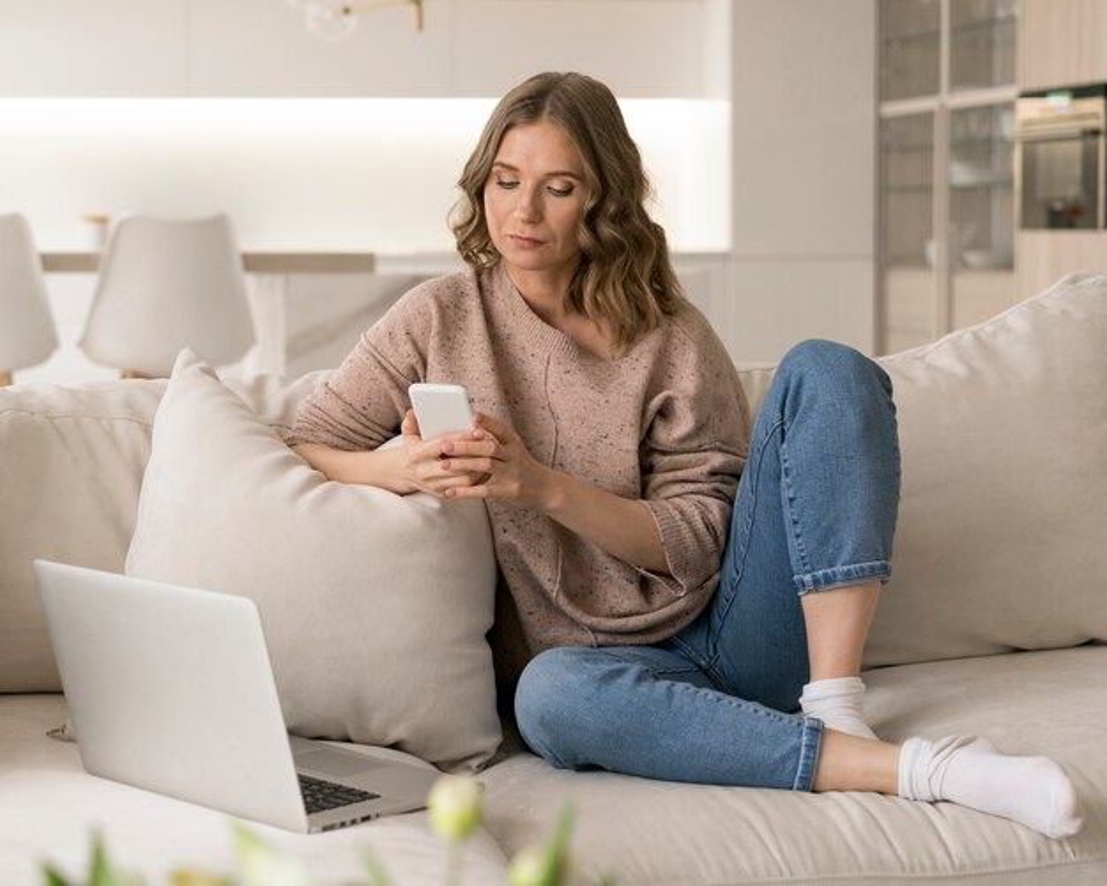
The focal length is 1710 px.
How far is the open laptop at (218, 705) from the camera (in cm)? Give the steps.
Endpoints: (55, 661), (440, 773)
True size ≈ 34.8 cm
Size in pixels = √((440 - 55)² + (773 - 661)²) = 401 px
Depth = focal length · true size / size in pixels = 1710 · 34.8 / 401 = 148.4 cm
